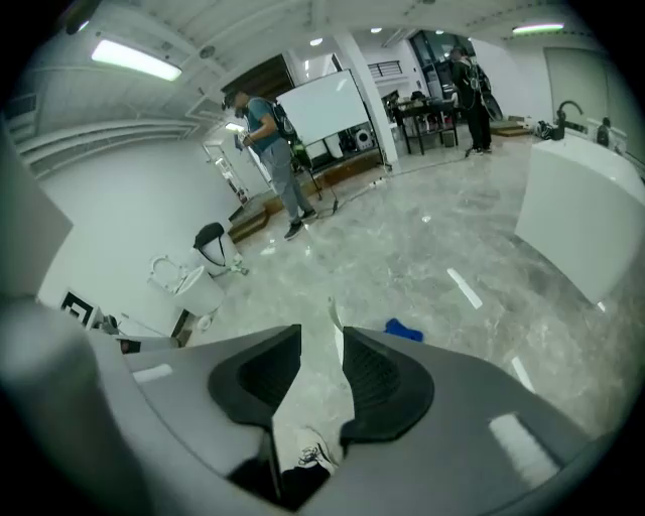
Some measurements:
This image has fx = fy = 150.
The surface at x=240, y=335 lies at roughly 1.0 meters from the camera.
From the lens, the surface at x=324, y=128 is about 1.9 meters away.
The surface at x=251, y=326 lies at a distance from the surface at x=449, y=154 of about 3.5 meters.
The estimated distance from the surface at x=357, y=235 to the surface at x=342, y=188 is 1.4 meters.
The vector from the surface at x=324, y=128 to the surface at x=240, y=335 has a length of 2.8 meters.
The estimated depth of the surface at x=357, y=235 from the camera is 1.3 meters.
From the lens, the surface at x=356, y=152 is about 2.8 meters away.
